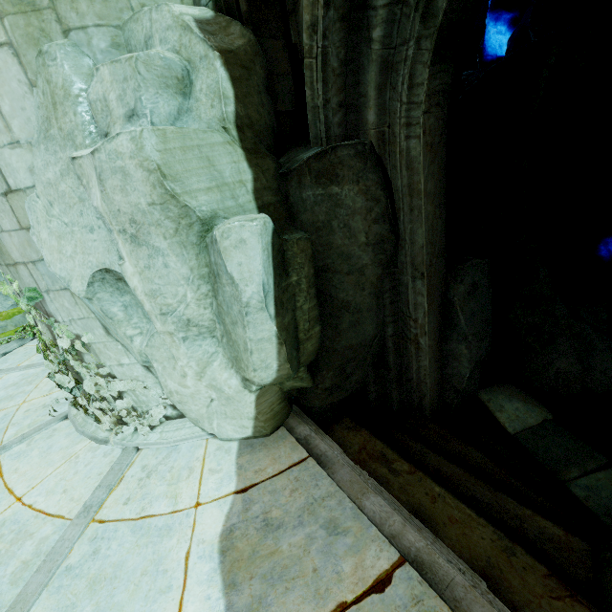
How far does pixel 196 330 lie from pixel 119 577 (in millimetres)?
2499

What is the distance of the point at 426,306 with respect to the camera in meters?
3.77

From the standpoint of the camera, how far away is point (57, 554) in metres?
3.29

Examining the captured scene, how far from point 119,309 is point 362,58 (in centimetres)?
367

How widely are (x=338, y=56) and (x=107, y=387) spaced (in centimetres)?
486

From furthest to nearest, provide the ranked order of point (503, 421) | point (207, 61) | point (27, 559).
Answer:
point (503, 421)
point (27, 559)
point (207, 61)

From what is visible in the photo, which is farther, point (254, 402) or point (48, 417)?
point (48, 417)

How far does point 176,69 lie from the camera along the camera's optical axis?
2.66 metres

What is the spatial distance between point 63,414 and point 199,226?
205 inches

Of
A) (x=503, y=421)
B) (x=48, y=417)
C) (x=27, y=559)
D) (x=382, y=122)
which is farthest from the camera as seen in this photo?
(x=48, y=417)

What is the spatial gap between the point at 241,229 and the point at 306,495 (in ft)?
9.52

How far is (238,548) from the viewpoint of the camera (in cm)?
303

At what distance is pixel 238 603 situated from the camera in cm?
263

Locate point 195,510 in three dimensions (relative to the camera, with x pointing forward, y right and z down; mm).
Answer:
(3475, -1254, 2318)

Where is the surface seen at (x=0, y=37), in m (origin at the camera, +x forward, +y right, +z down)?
(2.74, -2.73, -2.40)

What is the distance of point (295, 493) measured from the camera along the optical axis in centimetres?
342

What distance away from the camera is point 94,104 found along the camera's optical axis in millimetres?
2740

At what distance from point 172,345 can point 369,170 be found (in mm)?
2863

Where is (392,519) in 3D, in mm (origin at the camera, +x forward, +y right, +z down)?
(2961, 837, 2068)

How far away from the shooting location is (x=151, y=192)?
101 inches

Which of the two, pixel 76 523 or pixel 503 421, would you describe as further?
pixel 503 421

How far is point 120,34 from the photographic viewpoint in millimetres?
2902

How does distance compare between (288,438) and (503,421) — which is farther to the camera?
(503,421)
